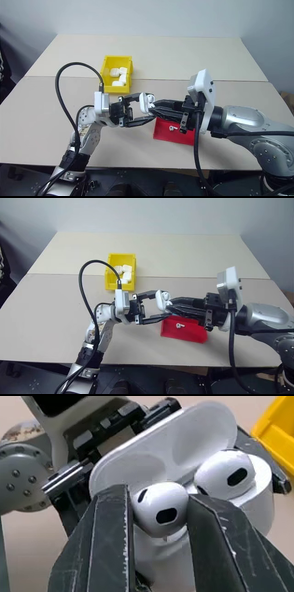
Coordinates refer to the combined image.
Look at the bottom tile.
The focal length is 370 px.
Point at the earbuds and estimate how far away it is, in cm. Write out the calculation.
Location: (162, 507)
Edge pixels: (159, 483), (159, 537)
Size in pixels = 537 − 483 = 54 px
Real size ≈ 1.6 cm
Distance from the camera = focal length × real size / size in pixels = 370 × 1.6 / 54 = 11.0 cm
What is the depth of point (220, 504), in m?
0.083
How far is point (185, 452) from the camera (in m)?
0.119
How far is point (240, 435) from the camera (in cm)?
15.9
